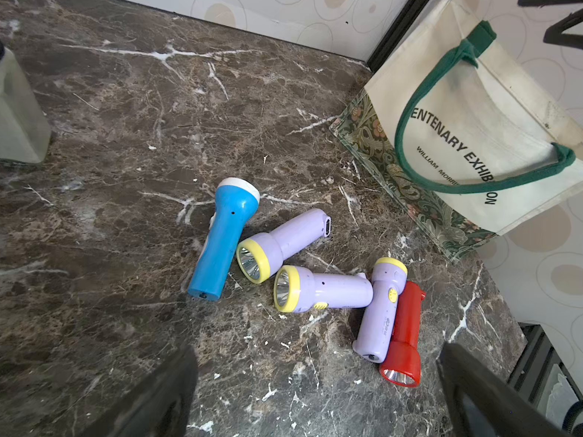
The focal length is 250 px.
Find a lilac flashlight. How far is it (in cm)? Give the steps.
Location: (388, 278)
Opposite edges: (368, 305), (395, 313)
Span in pixels = sqrt((395 - 368)^2 + (313 - 305)^2) = 28 px
True span: about 3.4 cm
Distance = focal length * true span / span in pixels = 250 * 3.4 / 28 = 30.4 cm
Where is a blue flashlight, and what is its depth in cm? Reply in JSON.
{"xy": [235, 195], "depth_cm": 26.1}
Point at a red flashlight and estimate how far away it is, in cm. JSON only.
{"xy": [401, 365], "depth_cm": 28.0}
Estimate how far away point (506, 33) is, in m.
0.496
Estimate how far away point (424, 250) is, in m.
0.452
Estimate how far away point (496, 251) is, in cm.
57.7
